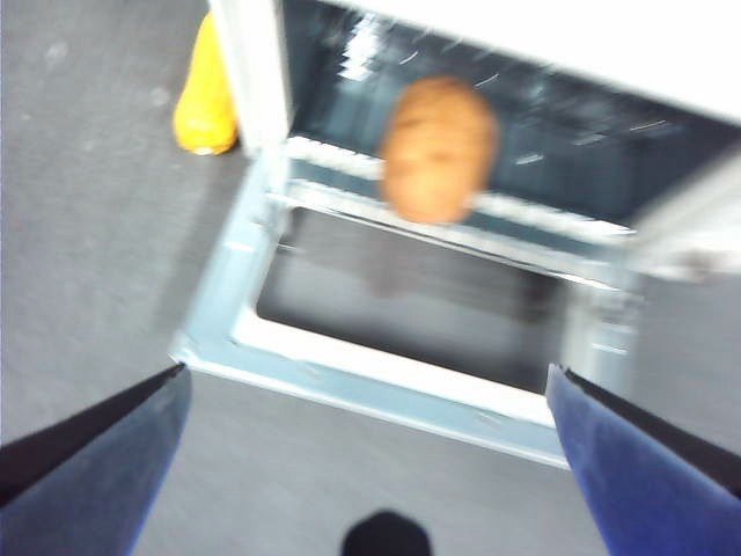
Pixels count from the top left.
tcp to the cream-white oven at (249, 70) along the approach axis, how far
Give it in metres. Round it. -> 0.19 m
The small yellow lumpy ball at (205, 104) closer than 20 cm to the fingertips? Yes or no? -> no
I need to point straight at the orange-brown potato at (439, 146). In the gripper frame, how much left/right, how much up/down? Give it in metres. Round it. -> 0.03 m right and 0.04 m up
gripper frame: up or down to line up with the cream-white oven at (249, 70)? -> up
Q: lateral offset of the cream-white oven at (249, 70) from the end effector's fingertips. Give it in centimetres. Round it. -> 7 cm left
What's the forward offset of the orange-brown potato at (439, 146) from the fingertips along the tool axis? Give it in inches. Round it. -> 7 in
